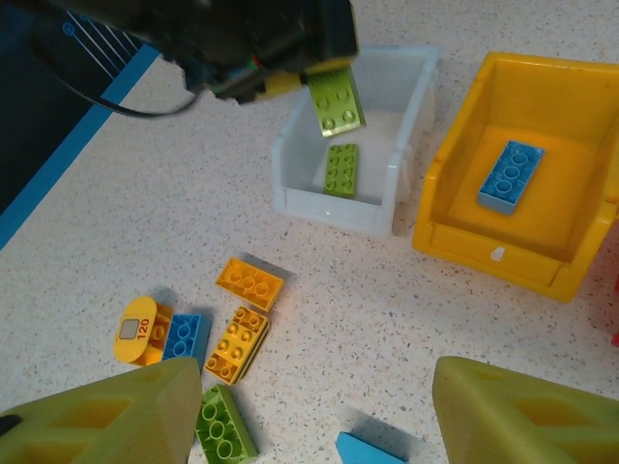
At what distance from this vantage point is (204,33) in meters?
0.180

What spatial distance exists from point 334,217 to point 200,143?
0.828 ft

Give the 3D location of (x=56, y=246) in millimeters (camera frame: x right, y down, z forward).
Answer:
(-331, 14, 488)

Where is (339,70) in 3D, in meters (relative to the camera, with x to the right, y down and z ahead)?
(0.021, -0.119, 0.270)

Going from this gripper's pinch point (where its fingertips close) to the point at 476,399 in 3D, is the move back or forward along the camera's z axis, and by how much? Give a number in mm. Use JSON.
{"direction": "back", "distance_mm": 22}

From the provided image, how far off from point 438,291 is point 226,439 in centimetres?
20.9

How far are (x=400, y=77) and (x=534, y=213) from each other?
0.602 ft

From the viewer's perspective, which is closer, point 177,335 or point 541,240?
point 541,240

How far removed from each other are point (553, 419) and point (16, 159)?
28.47 inches

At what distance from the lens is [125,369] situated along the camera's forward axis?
0.372 meters

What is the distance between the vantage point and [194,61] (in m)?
0.229

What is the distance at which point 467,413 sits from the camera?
0.075m

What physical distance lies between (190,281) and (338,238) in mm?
164

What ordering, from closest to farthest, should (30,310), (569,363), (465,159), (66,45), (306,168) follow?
(569,363)
(465,159)
(306,168)
(30,310)
(66,45)

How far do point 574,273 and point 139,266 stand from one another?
41.4 centimetres

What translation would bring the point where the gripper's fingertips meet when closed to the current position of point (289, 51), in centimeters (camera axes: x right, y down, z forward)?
(-1.3, -13.4, 11.1)

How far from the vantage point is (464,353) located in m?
0.293

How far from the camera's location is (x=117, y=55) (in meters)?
0.664

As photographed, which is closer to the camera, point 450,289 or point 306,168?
point 450,289

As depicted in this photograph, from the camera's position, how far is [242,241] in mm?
406

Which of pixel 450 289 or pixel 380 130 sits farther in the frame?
pixel 380 130

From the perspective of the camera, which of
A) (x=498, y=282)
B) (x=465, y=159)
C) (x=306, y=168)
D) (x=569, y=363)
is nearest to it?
(x=569, y=363)

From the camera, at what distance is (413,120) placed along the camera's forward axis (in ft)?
1.036

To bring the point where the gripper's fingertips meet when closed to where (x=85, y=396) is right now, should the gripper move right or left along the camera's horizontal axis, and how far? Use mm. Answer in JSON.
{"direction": "left", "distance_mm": 44}

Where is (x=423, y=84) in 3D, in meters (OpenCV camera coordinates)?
(0.099, -0.133, 0.331)

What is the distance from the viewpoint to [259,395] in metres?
0.323

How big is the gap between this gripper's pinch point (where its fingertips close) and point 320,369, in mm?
239
